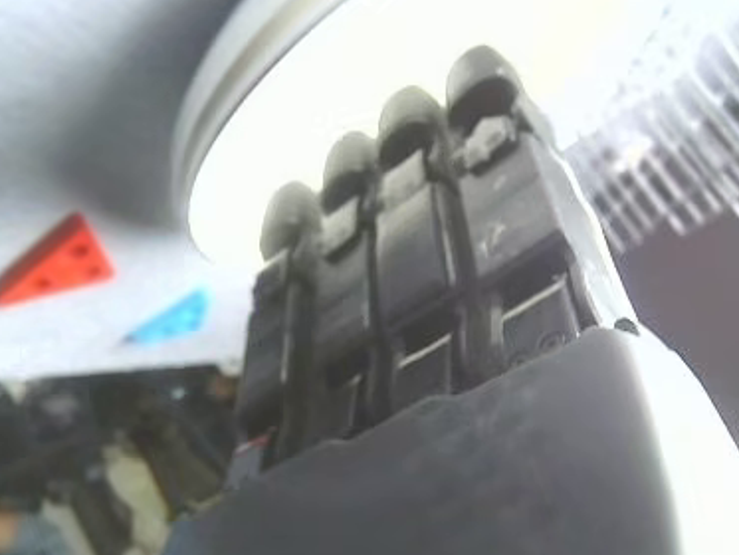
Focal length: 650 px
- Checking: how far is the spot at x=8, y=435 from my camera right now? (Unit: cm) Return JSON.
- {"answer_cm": 112.8}
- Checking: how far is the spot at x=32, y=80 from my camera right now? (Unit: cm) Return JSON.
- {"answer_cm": 17.2}
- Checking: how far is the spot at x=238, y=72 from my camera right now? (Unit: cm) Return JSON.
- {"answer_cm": 16.8}
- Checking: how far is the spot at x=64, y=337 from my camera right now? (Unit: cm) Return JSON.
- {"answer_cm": 31.9}
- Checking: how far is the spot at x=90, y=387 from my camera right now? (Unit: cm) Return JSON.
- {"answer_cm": 132.5}
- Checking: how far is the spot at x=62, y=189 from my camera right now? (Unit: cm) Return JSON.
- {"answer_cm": 21.8}
